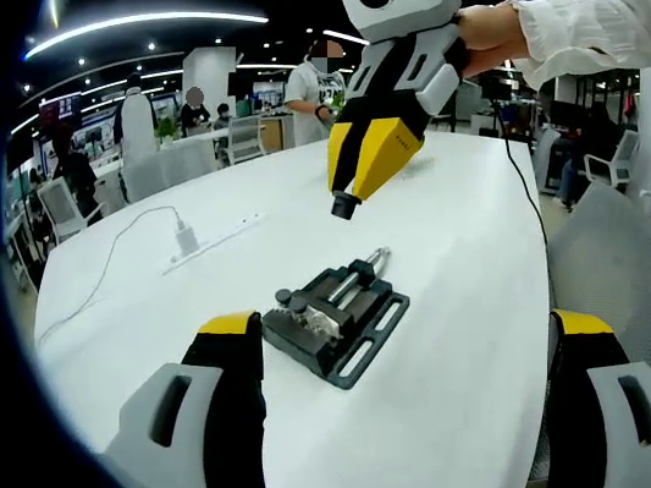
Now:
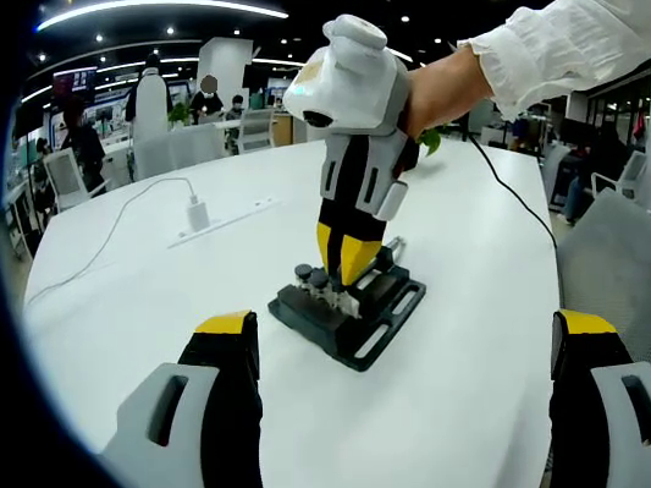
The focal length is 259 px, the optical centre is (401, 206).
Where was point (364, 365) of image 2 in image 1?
[349, 383]
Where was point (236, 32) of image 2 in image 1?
[217, 41]
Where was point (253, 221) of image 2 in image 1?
[241, 240]
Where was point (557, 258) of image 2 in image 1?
[548, 255]
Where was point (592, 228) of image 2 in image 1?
[582, 223]
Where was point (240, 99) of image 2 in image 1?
[226, 108]
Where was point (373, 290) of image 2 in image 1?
[354, 308]
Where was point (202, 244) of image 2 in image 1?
[192, 268]
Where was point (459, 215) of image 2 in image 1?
[446, 216]
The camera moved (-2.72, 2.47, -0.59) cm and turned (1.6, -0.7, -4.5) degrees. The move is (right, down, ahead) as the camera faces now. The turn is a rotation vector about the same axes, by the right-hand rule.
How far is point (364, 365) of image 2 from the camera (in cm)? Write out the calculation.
Match in image 1: (349, 383)
Lens distortion: too large to triangulate
Estimated depth: about 20.5 cm
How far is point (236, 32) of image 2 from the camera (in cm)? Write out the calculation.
Match in image 1: (217, 41)
Lens distortion: too large to triangulate
Estimated depth: about 404.7 cm
